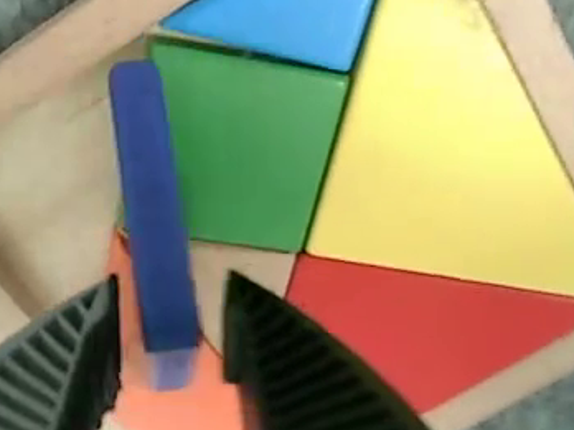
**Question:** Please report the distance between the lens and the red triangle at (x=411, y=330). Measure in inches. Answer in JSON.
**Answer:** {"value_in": 7.0}

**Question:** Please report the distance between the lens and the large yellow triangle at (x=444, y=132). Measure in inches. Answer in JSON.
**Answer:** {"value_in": 6.0}

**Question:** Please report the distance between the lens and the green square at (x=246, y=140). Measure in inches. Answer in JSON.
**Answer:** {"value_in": 5.6}

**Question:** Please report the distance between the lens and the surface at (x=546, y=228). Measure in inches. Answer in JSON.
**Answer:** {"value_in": 6.8}

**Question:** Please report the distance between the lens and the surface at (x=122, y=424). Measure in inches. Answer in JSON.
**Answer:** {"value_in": 6.9}

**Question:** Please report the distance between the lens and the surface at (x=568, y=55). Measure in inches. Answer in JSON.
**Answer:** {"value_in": 5.9}

